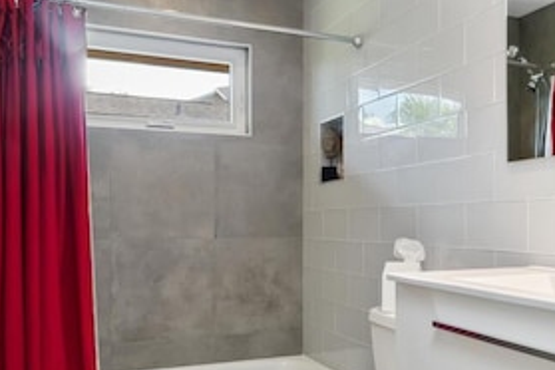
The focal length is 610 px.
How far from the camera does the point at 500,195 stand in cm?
179

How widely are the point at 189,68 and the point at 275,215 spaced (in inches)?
34.9

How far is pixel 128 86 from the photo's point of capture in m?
3.18

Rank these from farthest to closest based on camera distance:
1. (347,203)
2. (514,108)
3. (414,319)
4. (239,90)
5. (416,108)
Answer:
(239,90) > (347,203) > (416,108) > (514,108) > (414,319)

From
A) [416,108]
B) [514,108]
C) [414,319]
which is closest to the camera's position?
[414,319]

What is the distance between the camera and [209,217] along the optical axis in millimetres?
3190

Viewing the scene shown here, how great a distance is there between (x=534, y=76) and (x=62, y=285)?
5.94 ft

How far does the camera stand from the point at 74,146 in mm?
2417

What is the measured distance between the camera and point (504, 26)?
5.82 feet

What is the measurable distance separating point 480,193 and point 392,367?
669mm

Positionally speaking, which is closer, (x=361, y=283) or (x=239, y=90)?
(x=361, y=283)

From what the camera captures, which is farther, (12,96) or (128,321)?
(128,321)

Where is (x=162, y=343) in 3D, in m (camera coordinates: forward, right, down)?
(3.08, -0.55, 0.79)

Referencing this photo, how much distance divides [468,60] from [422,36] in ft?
1.05

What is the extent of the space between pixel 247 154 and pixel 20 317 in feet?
4.67

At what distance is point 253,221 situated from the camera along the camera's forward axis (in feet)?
10.7

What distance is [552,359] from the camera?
3.10 feet

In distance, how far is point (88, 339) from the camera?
2330 millimetres

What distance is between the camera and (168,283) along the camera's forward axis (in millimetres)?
3110

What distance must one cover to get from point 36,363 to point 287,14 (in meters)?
2.12

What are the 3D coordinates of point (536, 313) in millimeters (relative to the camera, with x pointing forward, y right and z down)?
(987, 448, 222)

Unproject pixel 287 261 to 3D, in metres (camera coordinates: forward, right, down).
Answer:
(3.29, 0.07, 0.42)

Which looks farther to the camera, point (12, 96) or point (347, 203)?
point (347, 203)
